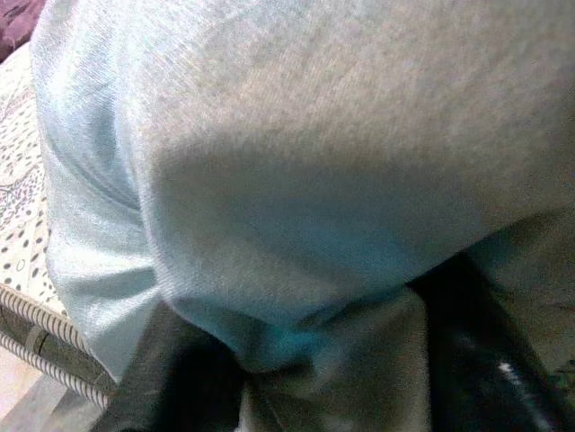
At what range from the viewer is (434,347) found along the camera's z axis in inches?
2.65

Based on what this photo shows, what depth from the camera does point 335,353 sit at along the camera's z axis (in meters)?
0.064

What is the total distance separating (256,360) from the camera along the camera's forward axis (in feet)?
0.216

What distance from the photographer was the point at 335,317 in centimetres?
6.4

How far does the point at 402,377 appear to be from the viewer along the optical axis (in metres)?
0.067

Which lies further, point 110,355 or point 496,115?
point 110,355

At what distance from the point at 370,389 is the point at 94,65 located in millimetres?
82

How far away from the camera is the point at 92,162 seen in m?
0.085

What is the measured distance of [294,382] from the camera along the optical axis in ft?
0.223

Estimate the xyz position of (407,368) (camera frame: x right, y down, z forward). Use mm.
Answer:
(22, 28, 67)

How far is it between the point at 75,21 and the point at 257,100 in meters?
0.058

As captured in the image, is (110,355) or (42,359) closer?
(110,355)

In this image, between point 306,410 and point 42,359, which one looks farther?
point 42,359

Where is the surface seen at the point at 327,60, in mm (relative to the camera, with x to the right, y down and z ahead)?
(6, -22, 53)

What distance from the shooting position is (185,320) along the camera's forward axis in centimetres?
6.1

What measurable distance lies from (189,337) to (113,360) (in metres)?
0.056
